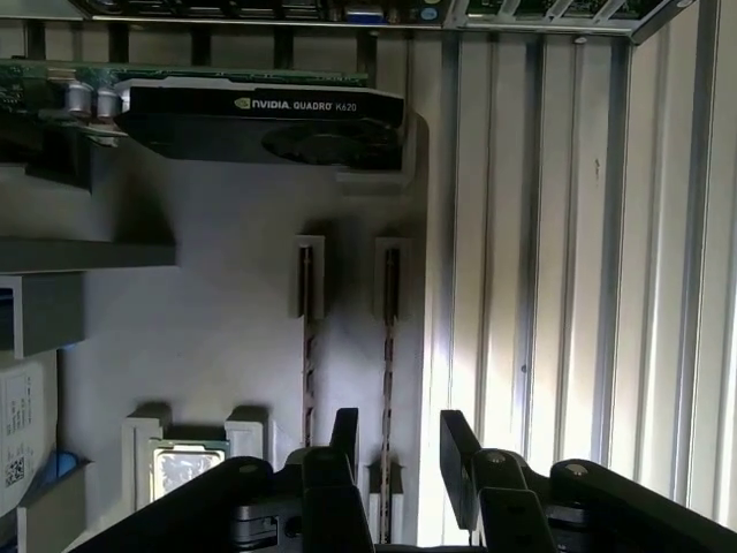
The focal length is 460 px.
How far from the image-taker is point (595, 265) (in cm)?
21.8

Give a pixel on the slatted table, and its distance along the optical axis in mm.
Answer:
(553, 230), 216 mm

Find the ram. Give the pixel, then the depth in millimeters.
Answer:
(388, 369), 212 millimeters

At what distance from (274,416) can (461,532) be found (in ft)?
0.361

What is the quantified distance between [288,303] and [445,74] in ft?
0.423

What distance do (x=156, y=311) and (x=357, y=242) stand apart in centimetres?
10.0

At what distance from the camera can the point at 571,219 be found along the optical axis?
21.6cm

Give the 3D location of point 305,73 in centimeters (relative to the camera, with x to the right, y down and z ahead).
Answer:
(-1.9, -6.3, 13.7)

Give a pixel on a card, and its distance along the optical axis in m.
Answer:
(255, 121), 0.138 m

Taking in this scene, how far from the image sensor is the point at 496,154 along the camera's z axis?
0.701 ft

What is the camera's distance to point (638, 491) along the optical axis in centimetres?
9.7

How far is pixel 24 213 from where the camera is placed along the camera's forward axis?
0.685 feet

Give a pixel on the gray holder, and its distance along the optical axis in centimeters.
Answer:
(232, 312), 21.2 centimeters

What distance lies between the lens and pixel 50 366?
204mm

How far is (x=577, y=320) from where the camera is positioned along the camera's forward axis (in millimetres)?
220

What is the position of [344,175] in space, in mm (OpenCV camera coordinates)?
(-9, -40, 174)

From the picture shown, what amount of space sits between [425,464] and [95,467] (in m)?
0.160

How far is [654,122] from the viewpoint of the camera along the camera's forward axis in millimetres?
214

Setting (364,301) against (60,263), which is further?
(364,301)

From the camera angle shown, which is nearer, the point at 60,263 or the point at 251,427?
the point at 60,263
